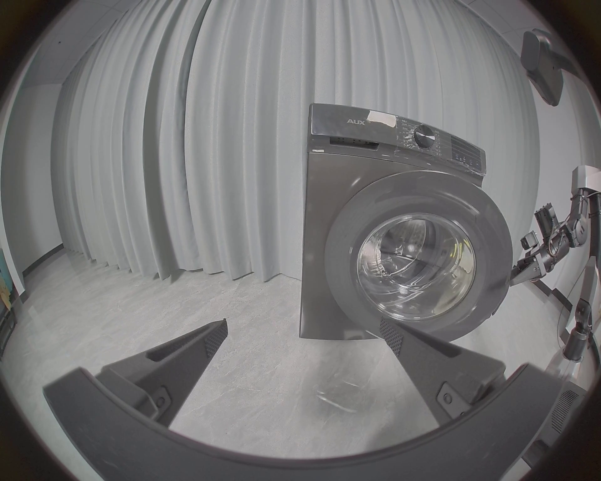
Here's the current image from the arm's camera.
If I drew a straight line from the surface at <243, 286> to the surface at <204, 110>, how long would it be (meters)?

The distance is about 1.076 m.

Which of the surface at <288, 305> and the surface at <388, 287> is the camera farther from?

The surface at <288, 305> is the more distant one.

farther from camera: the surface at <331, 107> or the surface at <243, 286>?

It's the surface at <243, 286>.

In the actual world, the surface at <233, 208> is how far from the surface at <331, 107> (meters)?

0.728 m or so.

